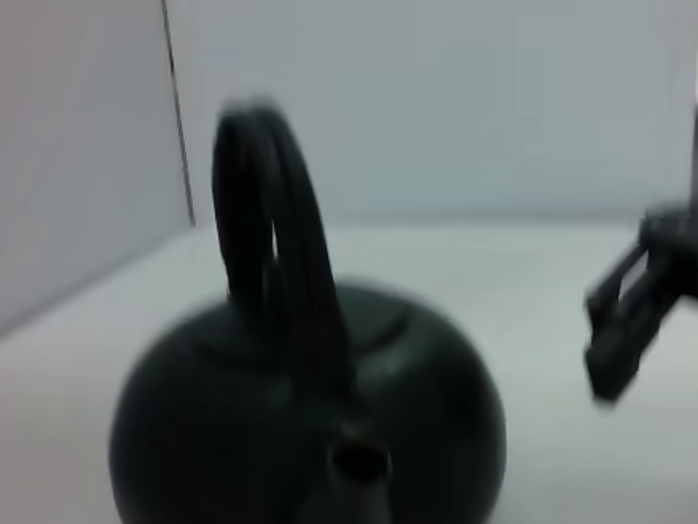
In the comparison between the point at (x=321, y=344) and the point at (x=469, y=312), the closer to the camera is the point at (x=321, y=344).
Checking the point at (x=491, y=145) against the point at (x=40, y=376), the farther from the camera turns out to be the point at (x=491, y=145).
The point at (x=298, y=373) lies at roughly 27.5 cm from the camera.
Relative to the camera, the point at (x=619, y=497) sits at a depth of 36.4 cm.
